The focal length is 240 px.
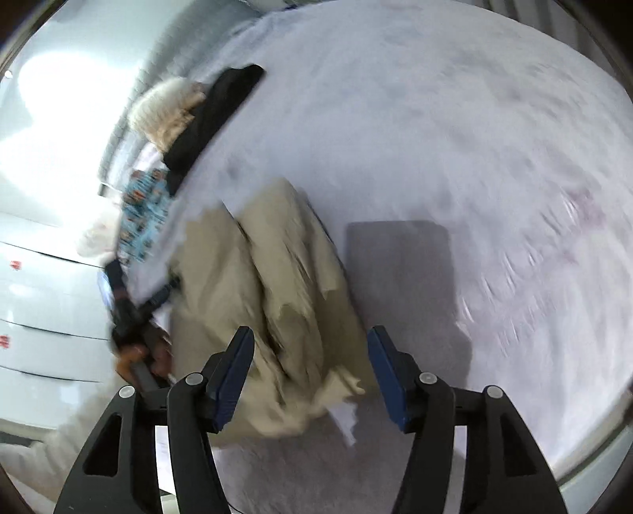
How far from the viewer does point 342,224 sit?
10.65 inches

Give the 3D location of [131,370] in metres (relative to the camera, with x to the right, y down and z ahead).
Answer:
(-0.253, 0.140, 0.248)

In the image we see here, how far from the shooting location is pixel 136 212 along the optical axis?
0.761 metres

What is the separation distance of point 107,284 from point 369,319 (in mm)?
337

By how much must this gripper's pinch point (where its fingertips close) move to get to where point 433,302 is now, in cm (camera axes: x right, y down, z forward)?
(10.1, -0.8, 6.2)

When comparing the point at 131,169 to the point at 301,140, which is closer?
the point at 301,140

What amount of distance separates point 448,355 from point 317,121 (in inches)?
14.43

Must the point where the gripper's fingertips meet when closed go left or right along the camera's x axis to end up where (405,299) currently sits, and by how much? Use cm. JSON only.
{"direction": "right", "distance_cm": 8.0}

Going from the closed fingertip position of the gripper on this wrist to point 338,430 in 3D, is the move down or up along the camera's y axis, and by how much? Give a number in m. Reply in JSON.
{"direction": "down", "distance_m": 0.121}

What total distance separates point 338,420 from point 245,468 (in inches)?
7.49

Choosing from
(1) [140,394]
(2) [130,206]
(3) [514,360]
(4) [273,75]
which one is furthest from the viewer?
(2) [130,206]

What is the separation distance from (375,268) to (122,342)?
0.320m

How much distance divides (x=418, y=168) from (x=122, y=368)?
46.0cm

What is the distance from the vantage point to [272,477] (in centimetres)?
22.7

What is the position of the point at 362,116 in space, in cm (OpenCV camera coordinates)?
(6.6, -21.2, 28.6)

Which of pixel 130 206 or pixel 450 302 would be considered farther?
pixel 130 206

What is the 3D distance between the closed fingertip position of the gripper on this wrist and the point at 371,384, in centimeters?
10.7

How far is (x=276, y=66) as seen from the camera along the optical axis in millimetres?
505

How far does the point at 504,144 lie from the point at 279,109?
0.424 m

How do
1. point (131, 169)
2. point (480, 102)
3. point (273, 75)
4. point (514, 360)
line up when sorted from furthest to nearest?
point (131, 169) → point (273, 75) → point (480, 102) → point (514, 360)

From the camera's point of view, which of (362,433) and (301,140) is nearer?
(362,433)

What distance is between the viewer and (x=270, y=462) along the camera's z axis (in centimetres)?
23.4

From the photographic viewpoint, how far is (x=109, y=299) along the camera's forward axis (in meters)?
0.248

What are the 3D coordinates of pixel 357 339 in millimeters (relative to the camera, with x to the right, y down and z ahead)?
(38, 61, 208)

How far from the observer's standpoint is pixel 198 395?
7.1cm

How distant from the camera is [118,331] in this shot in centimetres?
22.6

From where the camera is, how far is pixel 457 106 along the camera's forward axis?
203 millimetres
